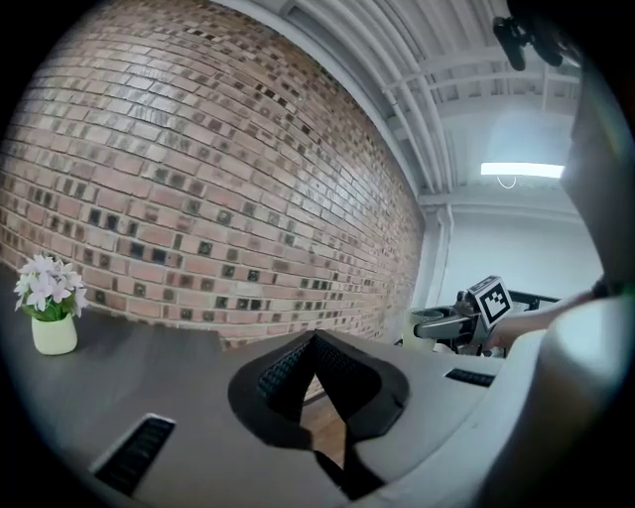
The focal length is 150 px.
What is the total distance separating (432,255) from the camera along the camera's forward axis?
2.453 metres

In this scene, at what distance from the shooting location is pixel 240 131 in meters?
0.442

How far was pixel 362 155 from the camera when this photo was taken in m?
0.954

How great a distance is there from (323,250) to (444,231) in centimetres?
253.8

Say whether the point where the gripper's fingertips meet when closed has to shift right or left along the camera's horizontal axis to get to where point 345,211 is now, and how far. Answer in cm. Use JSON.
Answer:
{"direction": "right", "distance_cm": 16.3}

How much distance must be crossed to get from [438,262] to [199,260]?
2.932 meters

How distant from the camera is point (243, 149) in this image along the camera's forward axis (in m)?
0.466

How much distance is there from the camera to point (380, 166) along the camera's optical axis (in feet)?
3.750

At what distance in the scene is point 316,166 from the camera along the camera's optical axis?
0.698m

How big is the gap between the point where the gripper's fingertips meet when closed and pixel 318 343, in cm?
1.9

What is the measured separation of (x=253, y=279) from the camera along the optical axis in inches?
22.12

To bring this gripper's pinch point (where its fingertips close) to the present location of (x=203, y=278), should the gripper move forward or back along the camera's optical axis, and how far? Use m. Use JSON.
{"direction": "forward", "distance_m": 0.330}

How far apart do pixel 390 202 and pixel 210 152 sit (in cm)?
142.0

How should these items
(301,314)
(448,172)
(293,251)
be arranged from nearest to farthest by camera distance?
1. (293,251)
2. (301,314)
3. (448,172)

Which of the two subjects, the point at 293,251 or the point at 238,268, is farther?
the point at 293,251

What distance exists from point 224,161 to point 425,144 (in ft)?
5.990

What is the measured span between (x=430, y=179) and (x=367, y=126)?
52.07 inches

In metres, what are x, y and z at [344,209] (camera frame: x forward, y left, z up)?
(0.876, -0.164, 0.257)

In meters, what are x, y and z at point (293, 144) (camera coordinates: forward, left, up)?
(0.596, 0.112, 0.496)

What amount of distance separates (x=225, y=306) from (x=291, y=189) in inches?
21.65

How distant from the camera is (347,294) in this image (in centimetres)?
99.9

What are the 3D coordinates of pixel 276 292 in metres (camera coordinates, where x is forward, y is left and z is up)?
(0.636, 0.182, -0.176)

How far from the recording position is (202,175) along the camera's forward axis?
15.54 inches

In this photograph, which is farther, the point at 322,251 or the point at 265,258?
the point at 322,251

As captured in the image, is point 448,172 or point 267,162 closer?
point 267,162

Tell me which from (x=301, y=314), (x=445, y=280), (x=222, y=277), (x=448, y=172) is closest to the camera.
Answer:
(x=222, y=277)

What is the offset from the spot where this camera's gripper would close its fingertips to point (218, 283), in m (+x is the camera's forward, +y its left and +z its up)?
(0.365, 0.362, -0.058)
